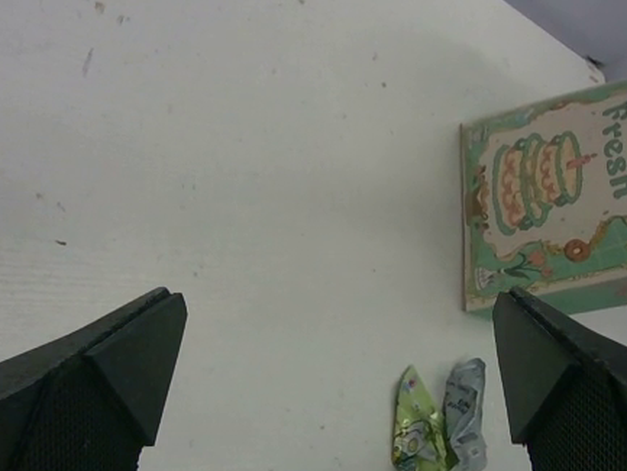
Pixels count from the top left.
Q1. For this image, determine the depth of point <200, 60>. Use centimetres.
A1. around 40.1 centimetres

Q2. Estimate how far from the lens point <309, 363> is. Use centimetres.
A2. around 40.5 centimetres

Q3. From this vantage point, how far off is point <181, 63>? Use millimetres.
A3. around 391 millimetres

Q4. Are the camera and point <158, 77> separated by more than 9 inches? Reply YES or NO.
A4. YES

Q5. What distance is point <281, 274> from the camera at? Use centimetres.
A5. around 40.7 centimetres

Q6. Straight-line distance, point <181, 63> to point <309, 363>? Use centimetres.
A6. around 22.6 centimetres

